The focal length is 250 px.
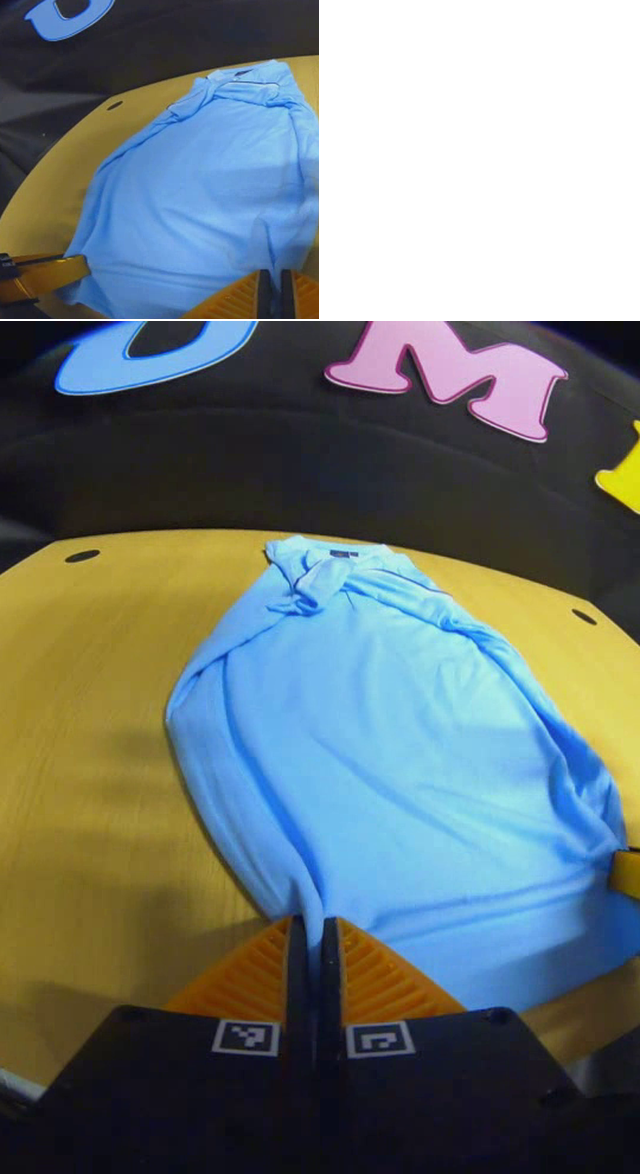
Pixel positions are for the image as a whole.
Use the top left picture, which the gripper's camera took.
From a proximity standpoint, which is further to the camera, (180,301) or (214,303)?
(180,301)

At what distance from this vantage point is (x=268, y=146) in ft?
0.835

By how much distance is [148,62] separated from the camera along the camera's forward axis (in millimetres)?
732

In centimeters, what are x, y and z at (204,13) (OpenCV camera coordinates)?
(6.8, -44.4, 55.5)

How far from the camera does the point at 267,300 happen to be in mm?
89

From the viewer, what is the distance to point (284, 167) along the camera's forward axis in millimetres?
213

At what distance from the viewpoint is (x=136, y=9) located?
22.65 inches

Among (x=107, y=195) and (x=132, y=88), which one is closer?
(x=107, y=195)

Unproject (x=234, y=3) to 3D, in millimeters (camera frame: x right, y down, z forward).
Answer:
(129, -456, 497)

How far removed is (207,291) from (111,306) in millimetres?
90

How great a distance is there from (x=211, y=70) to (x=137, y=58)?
24.1cm

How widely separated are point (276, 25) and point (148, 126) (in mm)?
424

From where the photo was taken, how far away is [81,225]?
0.285 metres

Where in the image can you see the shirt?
[211,201]

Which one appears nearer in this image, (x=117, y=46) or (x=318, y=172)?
(x=318, y=172)

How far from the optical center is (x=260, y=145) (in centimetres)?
26.3

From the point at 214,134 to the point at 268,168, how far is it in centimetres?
12.5

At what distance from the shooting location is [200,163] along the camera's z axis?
0.284 meters
